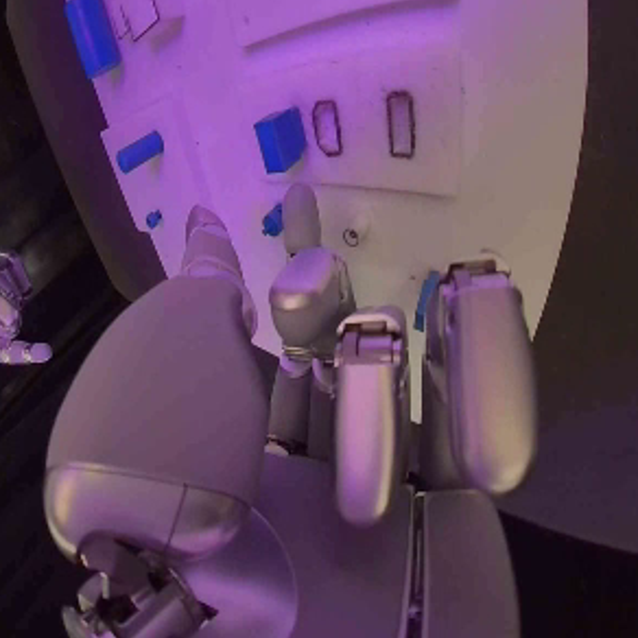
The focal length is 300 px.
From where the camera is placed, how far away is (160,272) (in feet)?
1.137

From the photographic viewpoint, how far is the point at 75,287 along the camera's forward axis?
0.931 metres

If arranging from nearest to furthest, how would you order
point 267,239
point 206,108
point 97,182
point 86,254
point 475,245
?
point 475,245 < point 206,108 < point 267,239 < point 97,182 < point 86,254

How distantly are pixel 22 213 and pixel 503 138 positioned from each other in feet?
4.068

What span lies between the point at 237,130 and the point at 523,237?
0.551 ft

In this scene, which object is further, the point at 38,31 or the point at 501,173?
the point at 38,31

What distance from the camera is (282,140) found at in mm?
129

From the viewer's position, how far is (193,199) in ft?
0.699

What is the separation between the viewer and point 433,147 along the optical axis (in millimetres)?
118

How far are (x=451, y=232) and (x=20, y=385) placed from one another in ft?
4.453

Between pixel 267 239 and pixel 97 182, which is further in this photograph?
pixel 97 182

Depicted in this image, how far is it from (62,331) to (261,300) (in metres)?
1.175

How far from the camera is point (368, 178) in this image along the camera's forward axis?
0.141 m

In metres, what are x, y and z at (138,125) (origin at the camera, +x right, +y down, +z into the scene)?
(-0.146, -0.129, 0.195)

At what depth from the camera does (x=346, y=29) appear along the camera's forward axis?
11.0 centimetres

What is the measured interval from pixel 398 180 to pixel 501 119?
0.052m

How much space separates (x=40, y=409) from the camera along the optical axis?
70.2cm

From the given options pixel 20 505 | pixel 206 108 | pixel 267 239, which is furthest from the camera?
pixel 20 505

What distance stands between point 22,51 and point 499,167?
64.6 centimetres

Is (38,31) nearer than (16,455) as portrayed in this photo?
Yes

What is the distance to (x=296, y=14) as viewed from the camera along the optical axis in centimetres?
10.8

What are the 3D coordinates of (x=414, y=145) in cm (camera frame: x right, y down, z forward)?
(4.4, -6.0, 12.1)

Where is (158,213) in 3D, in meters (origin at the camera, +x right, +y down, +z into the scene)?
(-0.150, -0.080, 0.246)
